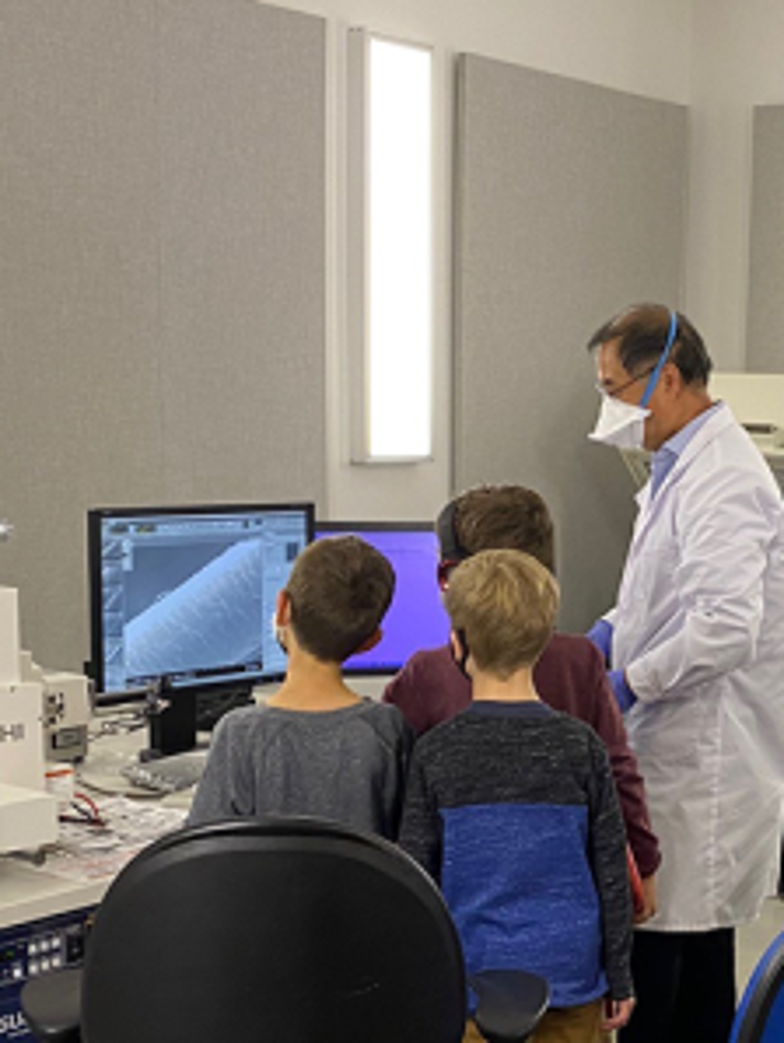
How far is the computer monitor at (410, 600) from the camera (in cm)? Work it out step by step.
Opposite edges: (381, 523), (381, 675)
Actual span: about 27.7 cm
Span in the image = 675 - 523 = 152 px
Focal length: about 1830 px
Distance = focal length * actual span / span in the image = 1830 * 27.7 / 152 = 333.5 cm
